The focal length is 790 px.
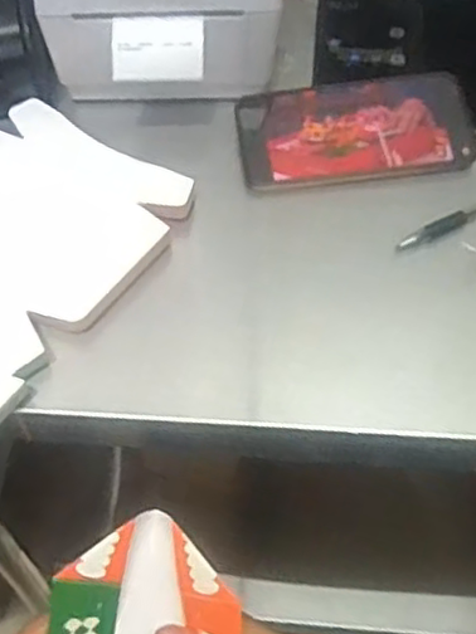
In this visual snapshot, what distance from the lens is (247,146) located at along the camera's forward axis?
56.5 cm

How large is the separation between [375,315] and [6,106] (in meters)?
0.31

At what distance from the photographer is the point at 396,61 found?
2.024 feet

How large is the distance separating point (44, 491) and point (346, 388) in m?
0.55

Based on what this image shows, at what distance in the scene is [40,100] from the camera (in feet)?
1.91

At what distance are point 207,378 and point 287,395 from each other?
0.05 metres

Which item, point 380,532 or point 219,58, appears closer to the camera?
point 219,58

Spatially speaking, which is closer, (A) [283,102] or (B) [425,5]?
(A) [283,102]

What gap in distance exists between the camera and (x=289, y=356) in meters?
0.49

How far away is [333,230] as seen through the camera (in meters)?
0.53

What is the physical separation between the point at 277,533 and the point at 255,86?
29.53 inches

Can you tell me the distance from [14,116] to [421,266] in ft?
1.02

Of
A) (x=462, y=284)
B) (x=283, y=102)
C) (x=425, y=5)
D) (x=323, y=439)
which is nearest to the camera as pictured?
(x=323, y=439)

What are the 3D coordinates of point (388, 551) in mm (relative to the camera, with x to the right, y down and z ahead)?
(213, 335, 1154)

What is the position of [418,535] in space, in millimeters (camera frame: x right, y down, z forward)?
(254, 309, 1146)

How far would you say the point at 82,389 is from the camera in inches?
18.82

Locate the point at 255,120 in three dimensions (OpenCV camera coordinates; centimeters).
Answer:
(1.2, -14.2, 56.7)

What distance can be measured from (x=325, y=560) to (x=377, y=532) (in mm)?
84

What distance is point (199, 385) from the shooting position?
480mm

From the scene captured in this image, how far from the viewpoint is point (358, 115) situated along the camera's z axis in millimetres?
567

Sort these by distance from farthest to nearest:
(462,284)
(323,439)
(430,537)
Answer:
(430,537), (462,284), (323,439)

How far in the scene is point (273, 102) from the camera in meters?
0.57

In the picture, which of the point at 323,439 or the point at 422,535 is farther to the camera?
the point at 422,535
